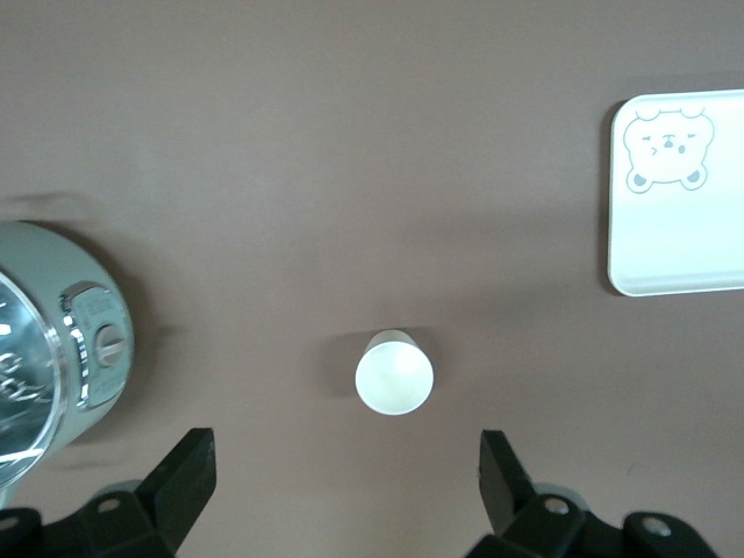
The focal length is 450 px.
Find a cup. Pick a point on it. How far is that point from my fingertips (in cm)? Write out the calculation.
Where the fingertips would meet: at (347, 454), depth ≈ 16.4 cm
Cup: at (393, 378), depth ≈ 44.7 cm
Forward = object depth - fingertip depth = 44.7 - 16.4 = 28.3 cm
Right of the fingertips ≈ 2.8 cm
Down from the fingertips ≈ 3.1 cm
Distance = √(forward² + right² + down²) = √(28.3² + 2.8² + 3.1²) = 28.6 cm
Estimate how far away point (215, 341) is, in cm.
51.9
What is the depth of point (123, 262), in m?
0.500
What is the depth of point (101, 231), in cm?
49.3
